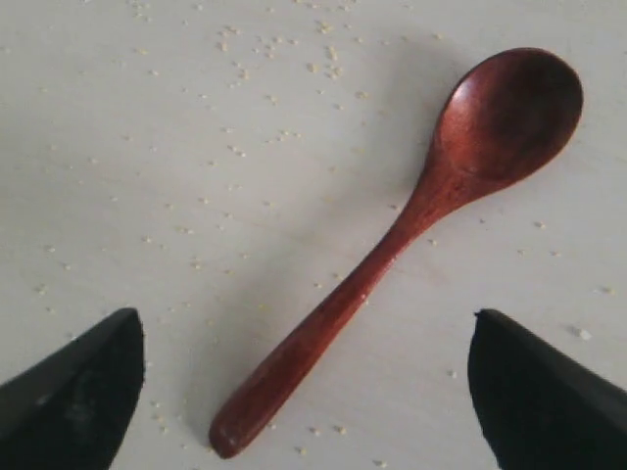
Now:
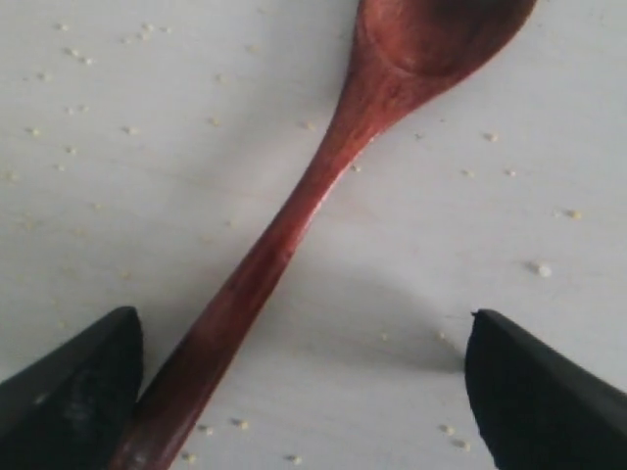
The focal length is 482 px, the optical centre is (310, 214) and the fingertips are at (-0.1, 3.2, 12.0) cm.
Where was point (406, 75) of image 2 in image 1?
[467, 176]
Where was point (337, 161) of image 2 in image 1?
[410, 231]
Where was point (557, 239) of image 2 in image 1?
[595, 310]
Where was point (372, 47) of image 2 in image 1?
[444, 153]
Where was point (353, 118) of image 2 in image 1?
[424, 202]
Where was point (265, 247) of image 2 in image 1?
[349, 285]
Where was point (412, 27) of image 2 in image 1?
[475, 142]
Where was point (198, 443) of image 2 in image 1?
[306, 439]
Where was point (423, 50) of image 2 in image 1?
[482, 159]
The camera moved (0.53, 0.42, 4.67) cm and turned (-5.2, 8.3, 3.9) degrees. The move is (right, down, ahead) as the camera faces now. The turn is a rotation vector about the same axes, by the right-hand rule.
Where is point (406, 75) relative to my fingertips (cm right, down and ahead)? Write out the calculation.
In image 1: (467, 176)
Lens distortion: small
With the camera's turn undone = (467, 176) rotated by (5.2, -8.3, -3.9) degrees = (390, 126)
Disparity in y = 126 - 75 = 51 px
Pixels from centre = 126 - 214 = -88 px
Depth = (focal length × move down - pixels from centre × move ahead) / disparity = (482 × 0.42 - (-88) × 4.67) / 51 = (202.44 - (-410.96)) / 51 = 613.4 / 51 = 12.0 cm
Right of the camera = (x - centre x) × depth / focal length = (406 - 310) × 12.0 / 482 = 2.4 cm
Down from the camera = (y - centre y) × depth / focal length = (75 - 214) × 12.0 / 482 = -3.5 cm
From the fingertips = (right, down, depth) - fingertips = (2.4, -3.5, 12.0) - (-0.1, 3.2, 12.0) = (2.5, -6.7, 0.0) cm
Between the fingers? no
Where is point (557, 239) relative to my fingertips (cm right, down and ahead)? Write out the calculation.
In image 1: (595, 310)
Lens distortion: small
With the camera's turn undone = (595, 310) rotated by (5.2, -8.3, -3.9) degrees = (509, 244)
Disparity in x = 509 - 557 = -48 px
Pixels from centre = 509 - 310 = 199 px
Depth = (focal length × move right - pixels from centre × move ahead) / disparity = (482 × 0.53 - 199 × 4.67) / (-48) = (255.46 - 929.33) / (-48) = -673.87 / (-48) = 14.0 cm
Right of the camera = (x - centre x) × depth / focal length = (557 - 310) × 14.0 / 482 = 7.2 cm
Down from the camera = (y - centre y) × depth / focal length = (239 - 214) × 14.0 / 482 = 0.7 cm
From the fingertips = (right, down, depth) - fingertips = (7.2, 0.7, 14.0) - (-0.1, 3.2, 12.0) = (7.3, -2.5, 2.0) cm
Between the fingers? no
